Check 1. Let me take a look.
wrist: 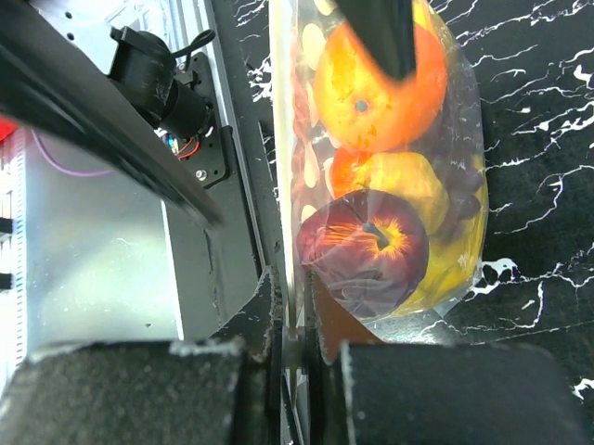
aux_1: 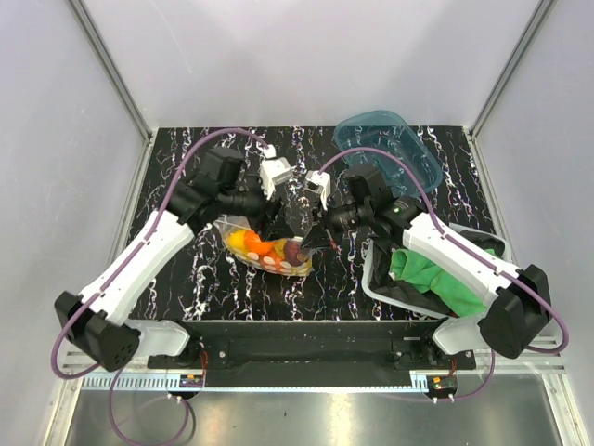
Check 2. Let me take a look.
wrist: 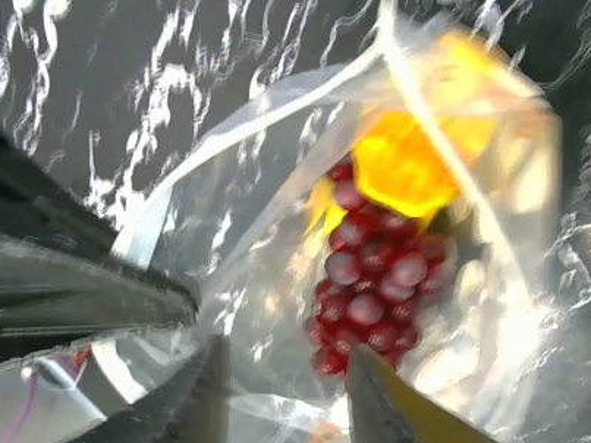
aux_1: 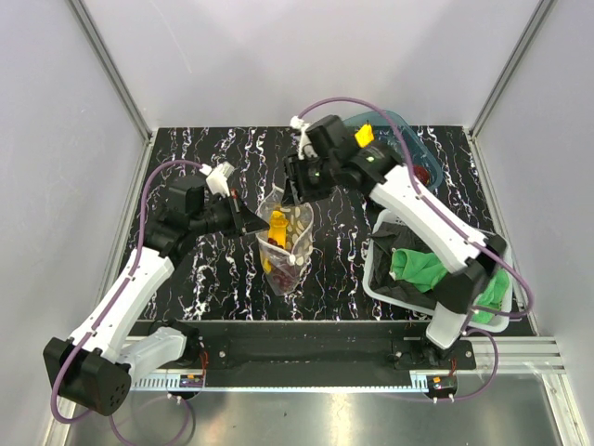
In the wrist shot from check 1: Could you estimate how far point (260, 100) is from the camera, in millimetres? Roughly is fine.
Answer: 456 mm
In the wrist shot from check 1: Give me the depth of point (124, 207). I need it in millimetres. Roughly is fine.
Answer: 535 mm
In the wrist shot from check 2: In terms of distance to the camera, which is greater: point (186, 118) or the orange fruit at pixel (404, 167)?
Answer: point (186, 118)
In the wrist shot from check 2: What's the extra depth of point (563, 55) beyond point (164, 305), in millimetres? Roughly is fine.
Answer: 159 mm
